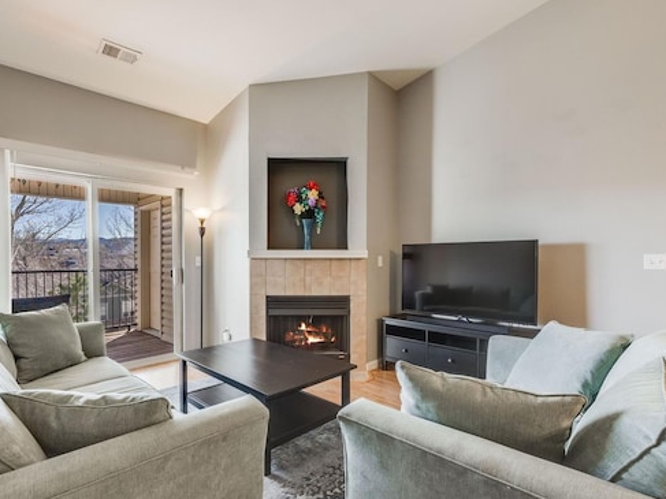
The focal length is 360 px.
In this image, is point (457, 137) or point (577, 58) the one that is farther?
point (457, 137)

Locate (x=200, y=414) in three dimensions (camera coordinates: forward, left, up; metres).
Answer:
(1.09, 0.42, -0.52)

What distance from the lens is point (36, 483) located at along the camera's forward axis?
727mm

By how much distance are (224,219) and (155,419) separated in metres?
3.12

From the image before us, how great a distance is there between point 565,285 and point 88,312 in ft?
14.3

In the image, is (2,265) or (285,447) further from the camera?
(2,265)

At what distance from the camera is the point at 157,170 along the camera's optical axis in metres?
3.73

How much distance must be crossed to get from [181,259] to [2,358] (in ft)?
7.63

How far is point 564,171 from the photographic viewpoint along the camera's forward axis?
10.1 ft

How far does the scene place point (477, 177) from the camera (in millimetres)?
3560

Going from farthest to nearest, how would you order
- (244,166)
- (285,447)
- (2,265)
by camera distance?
(244,166) > (2,265) > (285,447)

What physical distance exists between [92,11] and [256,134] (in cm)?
158

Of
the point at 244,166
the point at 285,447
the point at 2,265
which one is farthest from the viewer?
the point at 244,166

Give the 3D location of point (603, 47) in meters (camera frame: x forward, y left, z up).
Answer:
(2.89, -1.99, 1.50)

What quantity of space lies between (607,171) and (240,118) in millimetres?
3239

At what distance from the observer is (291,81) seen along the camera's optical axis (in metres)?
3.65

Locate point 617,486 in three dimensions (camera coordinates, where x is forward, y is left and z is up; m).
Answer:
(0.83, -0.62, -0.52)

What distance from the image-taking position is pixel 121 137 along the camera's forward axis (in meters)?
3.49

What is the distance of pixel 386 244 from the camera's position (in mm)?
4001

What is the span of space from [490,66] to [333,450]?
3.51 m

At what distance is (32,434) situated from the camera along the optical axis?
90 cm

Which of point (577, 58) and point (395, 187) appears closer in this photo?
point (577, 58)

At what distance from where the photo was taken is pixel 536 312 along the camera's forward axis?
9.61 feet
